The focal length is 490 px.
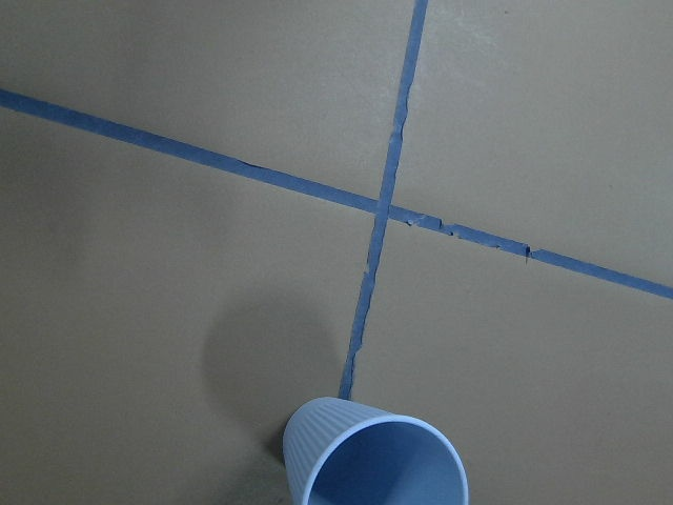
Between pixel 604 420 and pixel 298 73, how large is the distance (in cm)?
36.2

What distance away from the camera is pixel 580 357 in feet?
1.29

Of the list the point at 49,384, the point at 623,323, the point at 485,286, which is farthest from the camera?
the point at 623,323

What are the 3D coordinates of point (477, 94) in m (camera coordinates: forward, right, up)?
(0.378, 0.109, 0.125)

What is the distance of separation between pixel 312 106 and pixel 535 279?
217mm

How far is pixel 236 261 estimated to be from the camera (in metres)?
0.31

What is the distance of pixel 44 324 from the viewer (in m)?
0.28

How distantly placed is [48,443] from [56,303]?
0.08 metres

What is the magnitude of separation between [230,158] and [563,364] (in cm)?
29.9

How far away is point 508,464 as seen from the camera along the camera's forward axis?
0.37m

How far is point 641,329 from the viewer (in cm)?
41.7

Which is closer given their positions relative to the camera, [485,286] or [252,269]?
[252,269]

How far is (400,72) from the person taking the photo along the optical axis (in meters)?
0.36

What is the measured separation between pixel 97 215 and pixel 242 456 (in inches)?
6.77

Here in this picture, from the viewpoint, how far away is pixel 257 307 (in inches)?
12.43

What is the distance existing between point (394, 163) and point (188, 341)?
0.609 ft

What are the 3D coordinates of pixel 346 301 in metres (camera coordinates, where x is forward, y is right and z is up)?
(0.335, 0.006, -0.032)

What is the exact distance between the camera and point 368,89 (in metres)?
0.35

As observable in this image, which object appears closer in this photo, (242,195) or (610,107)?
(242,195)

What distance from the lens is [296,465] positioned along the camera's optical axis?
245 mm

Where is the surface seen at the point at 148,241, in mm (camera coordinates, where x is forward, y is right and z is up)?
(298, -114, 8)

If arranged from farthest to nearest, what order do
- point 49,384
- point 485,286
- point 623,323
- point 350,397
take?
point 623,323
point 485,286
point 350,397
point 49,384

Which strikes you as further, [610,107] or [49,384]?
[610,107]
